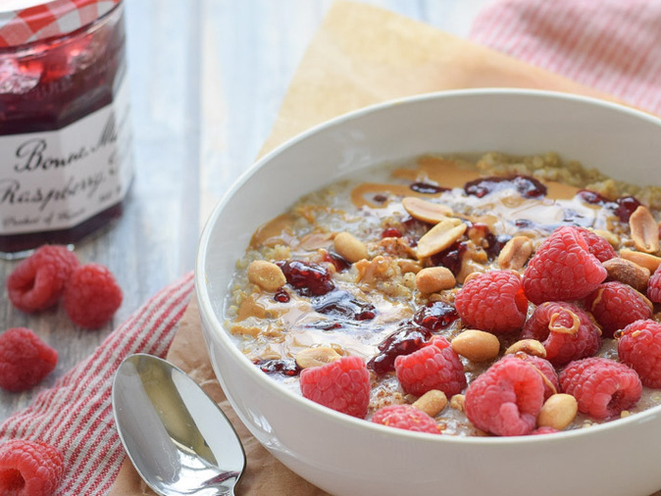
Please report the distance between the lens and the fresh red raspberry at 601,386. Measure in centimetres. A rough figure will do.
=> 42 cm
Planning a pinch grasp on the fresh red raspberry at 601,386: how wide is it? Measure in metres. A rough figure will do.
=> 0.02 m
